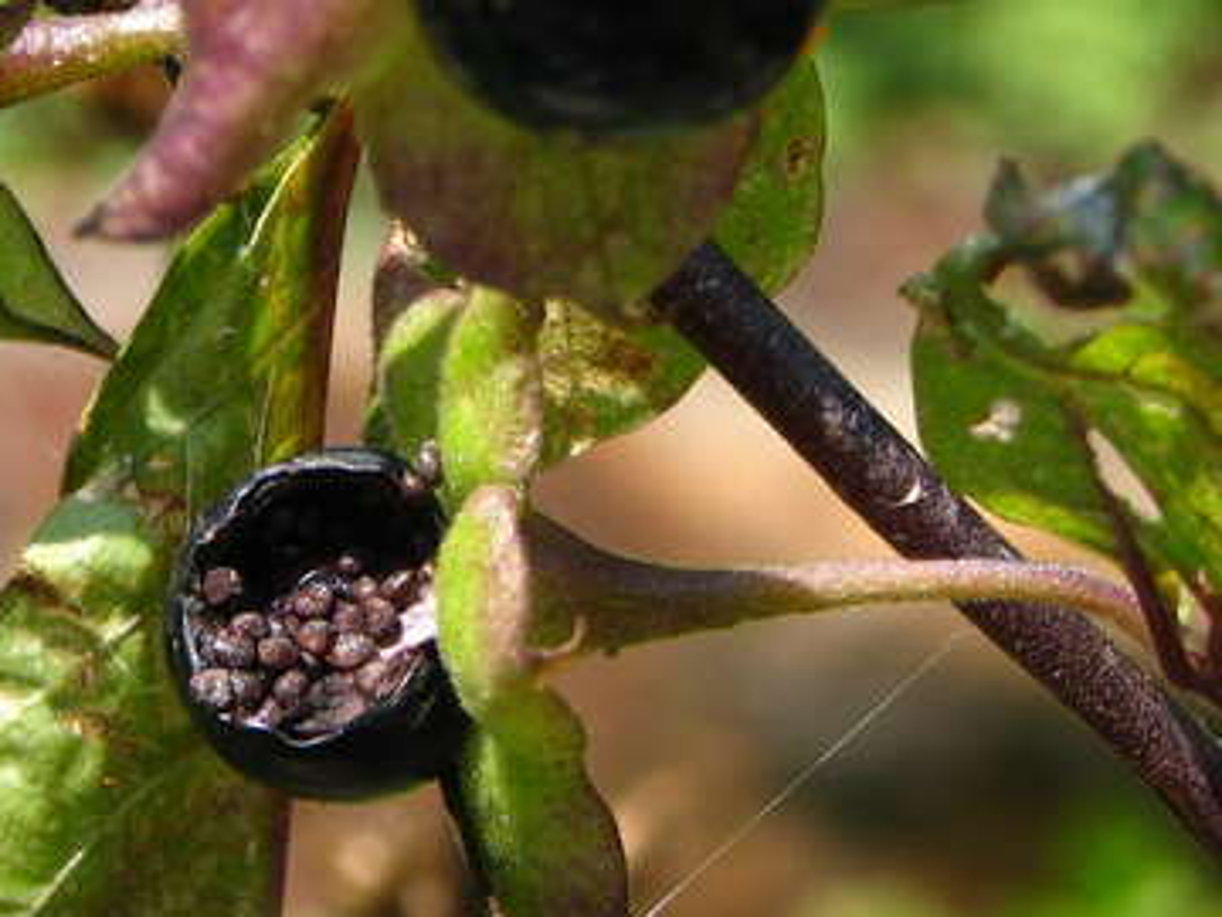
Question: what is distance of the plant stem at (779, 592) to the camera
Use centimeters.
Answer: 18 cm

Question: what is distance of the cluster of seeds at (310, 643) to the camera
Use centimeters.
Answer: 18 cm

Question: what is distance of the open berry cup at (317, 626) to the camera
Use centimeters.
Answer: 18 cm

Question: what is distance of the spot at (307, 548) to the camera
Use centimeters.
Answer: 19 cm

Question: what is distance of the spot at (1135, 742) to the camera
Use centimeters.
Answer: 18 cm

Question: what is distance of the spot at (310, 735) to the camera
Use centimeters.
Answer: 18 cm

